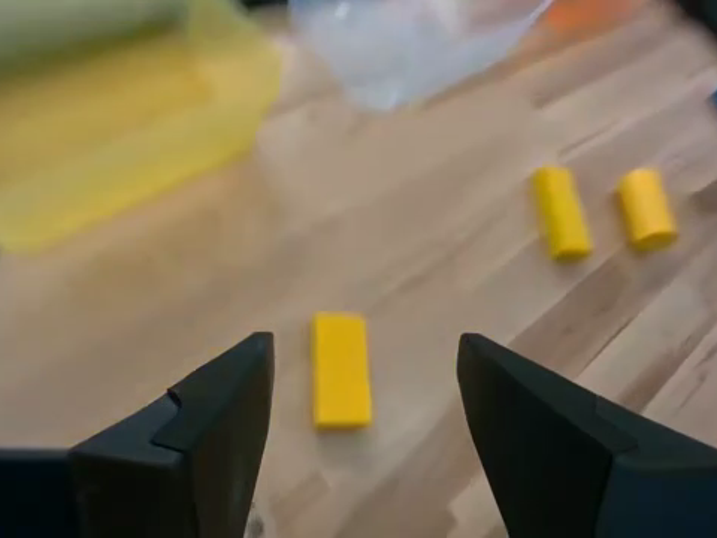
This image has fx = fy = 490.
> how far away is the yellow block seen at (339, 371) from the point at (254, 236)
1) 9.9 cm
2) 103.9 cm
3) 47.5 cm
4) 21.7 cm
1
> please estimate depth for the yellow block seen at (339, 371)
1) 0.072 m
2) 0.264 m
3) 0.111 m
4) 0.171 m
2
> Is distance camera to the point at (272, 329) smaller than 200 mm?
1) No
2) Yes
1
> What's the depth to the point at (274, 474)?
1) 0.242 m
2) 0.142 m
1
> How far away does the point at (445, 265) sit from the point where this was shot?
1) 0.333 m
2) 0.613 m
1
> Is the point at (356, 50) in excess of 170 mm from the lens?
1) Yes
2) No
1
